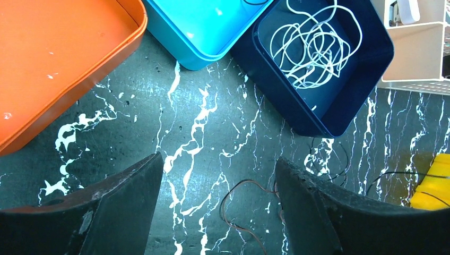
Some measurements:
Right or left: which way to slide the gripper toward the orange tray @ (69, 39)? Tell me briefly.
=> Left, that's it.
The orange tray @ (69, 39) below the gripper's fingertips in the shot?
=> No.
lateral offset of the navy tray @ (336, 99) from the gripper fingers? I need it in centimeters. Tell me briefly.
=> Best guess: 18.6 centimetres to the right.
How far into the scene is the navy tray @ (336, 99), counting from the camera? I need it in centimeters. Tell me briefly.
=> The camera is 36.2 centimetres from the navy tray @ (336, 99).
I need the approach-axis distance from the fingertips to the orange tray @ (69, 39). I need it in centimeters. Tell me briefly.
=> 12.5 centimetres forward.
